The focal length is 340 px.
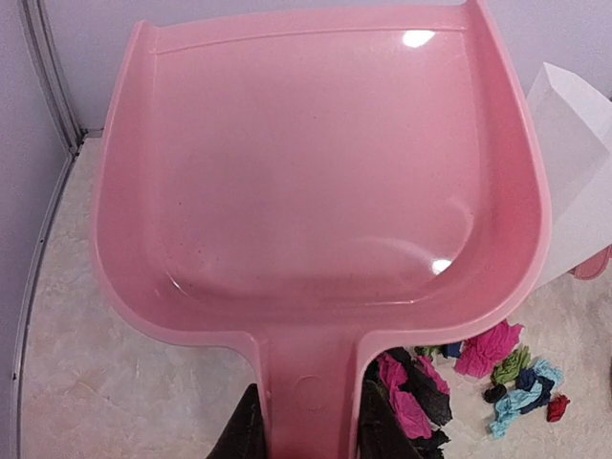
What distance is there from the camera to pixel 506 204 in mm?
97

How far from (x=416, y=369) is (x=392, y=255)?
0.260 metres

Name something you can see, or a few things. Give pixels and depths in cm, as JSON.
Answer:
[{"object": "pan", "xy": [316, 183], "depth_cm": 11.6}]

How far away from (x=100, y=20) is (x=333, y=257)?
1.645 feet

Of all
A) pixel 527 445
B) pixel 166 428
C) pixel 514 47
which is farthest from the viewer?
pixel 514 47

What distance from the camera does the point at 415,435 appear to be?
0.285 meters

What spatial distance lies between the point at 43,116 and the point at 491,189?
60.5 centimetres

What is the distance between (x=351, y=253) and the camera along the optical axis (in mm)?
113

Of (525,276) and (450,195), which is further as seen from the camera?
(450,195)

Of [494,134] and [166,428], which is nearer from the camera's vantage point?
[494,134]

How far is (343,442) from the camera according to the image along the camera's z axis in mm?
70

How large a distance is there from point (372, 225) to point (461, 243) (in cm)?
3.2

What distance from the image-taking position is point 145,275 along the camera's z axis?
0.111 meters

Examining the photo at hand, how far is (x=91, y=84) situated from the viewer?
448 mm

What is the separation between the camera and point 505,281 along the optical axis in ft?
0.270

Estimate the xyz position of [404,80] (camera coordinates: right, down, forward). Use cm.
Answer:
(3.6, -5.5, 11.4)

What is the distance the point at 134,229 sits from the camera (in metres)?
0.112

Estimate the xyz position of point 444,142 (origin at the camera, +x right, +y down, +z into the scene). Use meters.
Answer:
(0.049, -0.031, 0.111)
